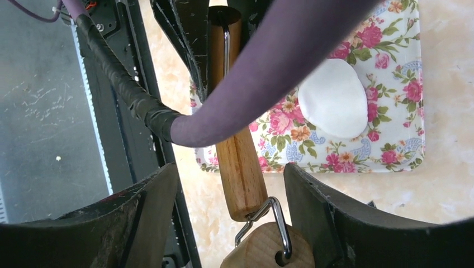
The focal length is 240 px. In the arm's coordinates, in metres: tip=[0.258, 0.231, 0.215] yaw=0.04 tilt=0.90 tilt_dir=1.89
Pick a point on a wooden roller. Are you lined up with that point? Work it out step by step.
Wooden roller: pixel (246, 194)
Where the gripper would land, going straight down: (230, 169)
Offset right in the picture ~ 0.014 m
Offset up in the picture ~ -0.012 m
Picture right, in the arm's axes = (cos(yaw), sin(yaw)) = (cos(0.04), sin(0.04)) = (0.999, 0.040)
Picture up, in the arm's axes = (-sin(yaw), cos(yaw)) = (-0.040, 0.999)
Move = offset right * picture right + offset up * picture up = 0.014 * (0.999, 0.040) + (-0.012) * (-0.040, 0.999) = (0.014, -0.011) m
Goal = tip + move = (0.258, 0.231) + (0.014, -0.011) = (0.272, 0.220) m
Length of the move = sqrt(0.014**2 + (-0.011)**2) = 0.018 m
Lined up (within 0.02 m)? 0.018 < 0.02, so yes
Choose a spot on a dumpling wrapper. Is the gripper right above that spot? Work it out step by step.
Dumpling wrapper: pixel (331, 92)
Where the gripper would land, going straight down: (230, 169)
Offset right in the picture ~ 0.066 m
Offset up in the picture ~ 0.072 m
Picture right, in the arm's axes = (cos(yaw), sin(yaw)) = (cos(0.04), sin(0.04)) = (0.999, 0.040)
Picture up, in the arm's axes = (-sin(yaw), cos(yaw)) = (-0.040, 0.999)
Move = offset right * picture right + offset up * picture up = 0.066 * (0.999, 0.040) + 0.072 * (-0.040, 0.999) = (0.063, 0.075) m
Goal = tip + move = (0.258, 0.231) + (0.063, 0.075) = (0.321, 0.306) m
Length of the move = sqrt(0.063**2 + 0.075**2) = 0.098 m
Lined up (within 0.02 m)? 0.098 >= 0.02, so no
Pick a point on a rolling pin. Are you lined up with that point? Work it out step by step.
Rolling pin: pixel (257, 205)
Where the gripper would land, going straight down: (230, 169)
Offset right in the picture ~ 0.020 m
Offset up in the picture ~ -0.017 m
Picture right, in the arm's axes = (cos(yaw), sin(yaw)) = (cos(0.04), sin(0.04)) = (0.999, 0.040)
Picture up, in the arm's axes = (-sin(yaw), cos(yaw)) = (-0.040, 0.999)
Move = offset right * picture right + offset up * picture up = 0.020 * (0.999, 0.040) + (-0.017) * (-0.040, 0.999) = (0.021, -0.016) m
Goal = tip + move = (0.258, 0.231) + (0.021, -0.016) = (0.279, 0.215) m
Length of the move = sqrt(0.021**2 + (-0.016)**2) = 0.026 m
Lined up (within 0.02 m)? 0.026 >= 0.02, so no
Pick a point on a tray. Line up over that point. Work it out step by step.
Tray: pixel (380, 49)
Where the gripper would land, going straight down: (230, 169)
Offset right in the picture ~ 0.122 m
Offset up in the picture ~ 0.123 m
Picture right, in the arm's axes = (cos(yaw), sin(yaw)) = (cos(0.04), sin(0.04)) = (0.999, 0.040)
Picture up, in the arm's axes = (-sin(yaw), cos(yaw)) = (-0.040, 0.999)
Move = offset right * picture right + offset up * picture up = 0.122 * (0.999, 0.040) + 0.123 * (-0.040, 0.999) = (0.117, 0.128) m
Goal = tip + move = (0.258, 0.231) + (0.117, 0.128) = (0.375, 0.359) m
Length of the move = sqrt(0.117**2 + 0.128**2) = 0.173 m
Lined up before moving (within 0.02 m)? 0.173 >= 0.02, so no
